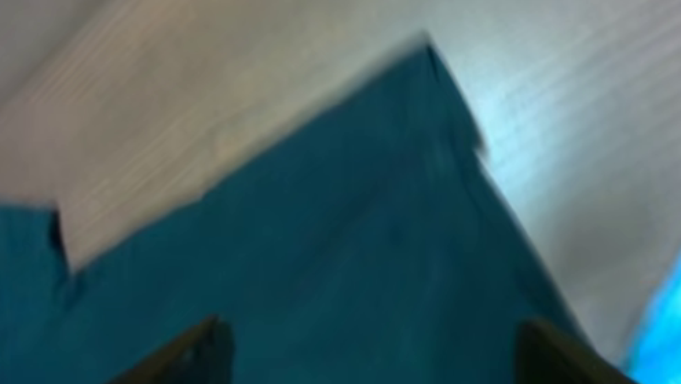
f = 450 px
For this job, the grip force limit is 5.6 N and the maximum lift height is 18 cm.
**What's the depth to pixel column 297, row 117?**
About 31.0 centimetres.

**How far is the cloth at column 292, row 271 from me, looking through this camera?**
About 31.5 centimetres.

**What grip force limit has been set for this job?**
5.6 N

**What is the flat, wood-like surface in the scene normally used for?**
It normally serves as a surface on which items are placed.

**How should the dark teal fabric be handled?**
Pinch an edge or corner gently.

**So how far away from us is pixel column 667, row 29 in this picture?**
About 22.2 centimetres.

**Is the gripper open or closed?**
The gripper is open, with its two dark fingertips set well apart.

